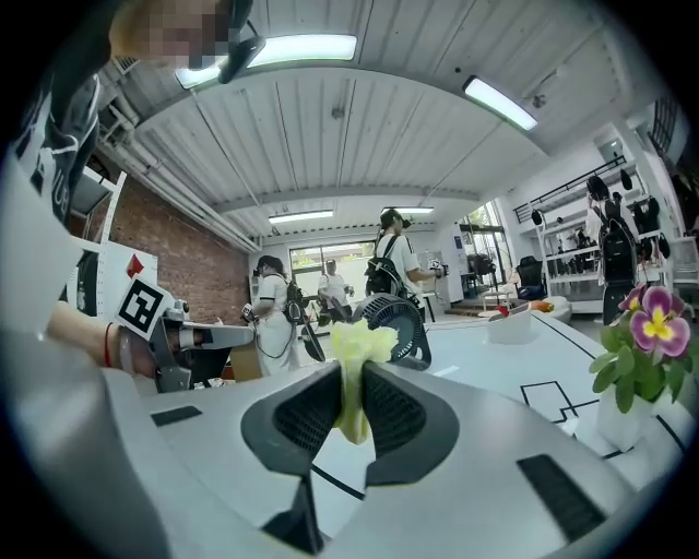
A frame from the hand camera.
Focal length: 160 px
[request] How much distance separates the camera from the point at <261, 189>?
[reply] 233.3cm
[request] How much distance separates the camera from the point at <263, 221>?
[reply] 335.3cm
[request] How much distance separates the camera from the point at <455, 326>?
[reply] 60.7cm
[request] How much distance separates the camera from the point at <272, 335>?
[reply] 137.3cm
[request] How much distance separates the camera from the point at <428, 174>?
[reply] 252.9cm
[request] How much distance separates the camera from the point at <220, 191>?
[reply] 208.0cm
